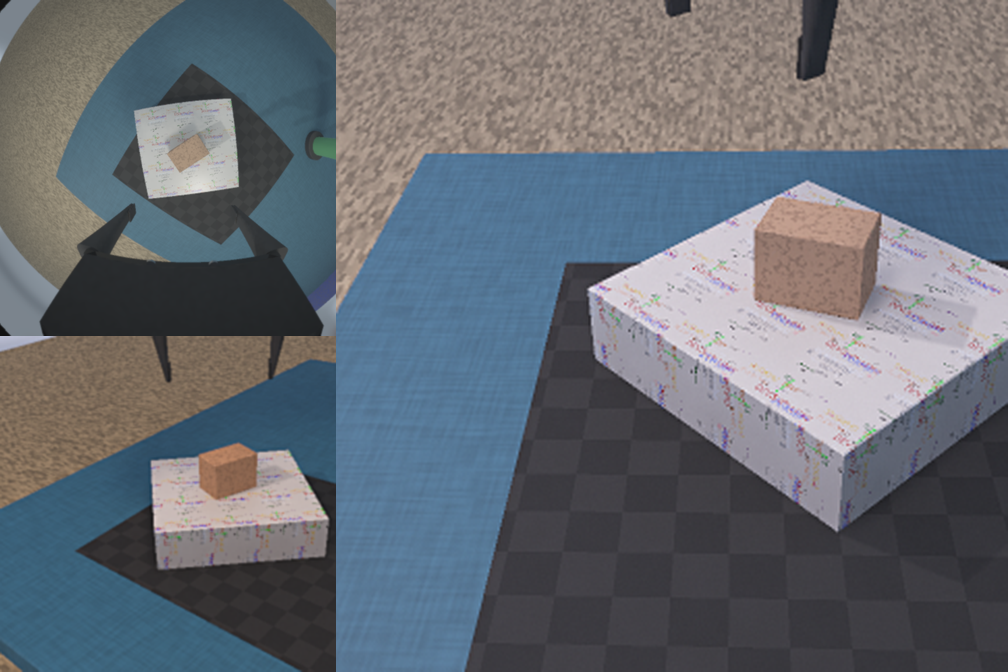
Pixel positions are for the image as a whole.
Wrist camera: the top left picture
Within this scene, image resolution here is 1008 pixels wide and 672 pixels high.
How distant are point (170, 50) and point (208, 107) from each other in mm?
192

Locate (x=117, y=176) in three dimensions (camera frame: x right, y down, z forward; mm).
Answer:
(-132, 21, 375)

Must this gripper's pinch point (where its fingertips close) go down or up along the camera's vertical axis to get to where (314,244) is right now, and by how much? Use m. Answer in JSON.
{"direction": "down", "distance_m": 0.299}

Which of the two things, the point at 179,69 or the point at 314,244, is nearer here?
the point at 179,69

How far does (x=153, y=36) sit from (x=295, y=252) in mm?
889

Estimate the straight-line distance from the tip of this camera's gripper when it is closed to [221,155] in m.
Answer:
0.177

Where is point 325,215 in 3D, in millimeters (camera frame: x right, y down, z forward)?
(619, 194, 336)

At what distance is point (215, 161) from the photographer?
0.954ft

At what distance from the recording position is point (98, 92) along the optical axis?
335mm

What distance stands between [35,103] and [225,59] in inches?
85.17

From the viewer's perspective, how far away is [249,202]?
0.355 metres

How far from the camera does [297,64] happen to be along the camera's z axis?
252mm

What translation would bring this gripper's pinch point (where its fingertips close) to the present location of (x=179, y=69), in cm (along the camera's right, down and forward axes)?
(0.6, -27.9, 15.5)

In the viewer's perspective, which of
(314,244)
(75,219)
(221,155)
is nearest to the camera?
(221,155)

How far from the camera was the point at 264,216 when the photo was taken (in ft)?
1.181

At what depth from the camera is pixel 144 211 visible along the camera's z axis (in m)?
0.389

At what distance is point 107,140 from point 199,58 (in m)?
0.307

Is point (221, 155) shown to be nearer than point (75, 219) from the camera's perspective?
Yes

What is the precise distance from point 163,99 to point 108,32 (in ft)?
5.176

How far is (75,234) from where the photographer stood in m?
1.564

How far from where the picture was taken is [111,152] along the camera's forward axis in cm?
36.4

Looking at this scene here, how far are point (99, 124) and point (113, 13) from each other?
178.8 centimetres

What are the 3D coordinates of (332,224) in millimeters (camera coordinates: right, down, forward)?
(720, 263, 340)

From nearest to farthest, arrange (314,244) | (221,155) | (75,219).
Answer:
1. (221,155)
2. (314,244)
3. (75,219)

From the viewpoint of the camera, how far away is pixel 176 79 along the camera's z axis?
0.312 m

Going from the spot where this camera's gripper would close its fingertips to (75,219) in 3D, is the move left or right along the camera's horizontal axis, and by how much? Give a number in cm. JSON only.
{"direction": "left", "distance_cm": 114.3}
